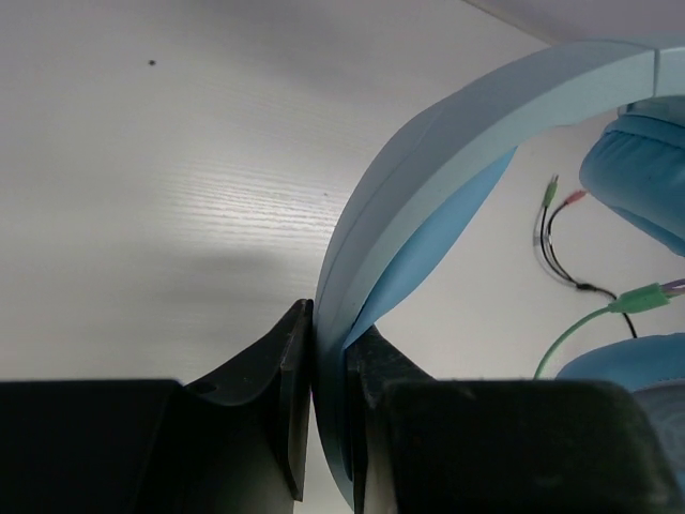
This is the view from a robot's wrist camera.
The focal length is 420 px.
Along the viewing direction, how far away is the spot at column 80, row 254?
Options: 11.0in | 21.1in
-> 11.0in
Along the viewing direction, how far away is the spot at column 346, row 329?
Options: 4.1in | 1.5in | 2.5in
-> 4.1in
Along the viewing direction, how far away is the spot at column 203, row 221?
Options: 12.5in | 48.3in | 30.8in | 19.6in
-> 12.5in
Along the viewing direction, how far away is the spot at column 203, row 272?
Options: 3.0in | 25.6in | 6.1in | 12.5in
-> 12.5in
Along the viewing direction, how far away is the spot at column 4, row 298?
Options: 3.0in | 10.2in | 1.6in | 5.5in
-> 10.2in
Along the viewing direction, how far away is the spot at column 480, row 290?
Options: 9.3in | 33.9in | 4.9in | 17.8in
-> 17.8in
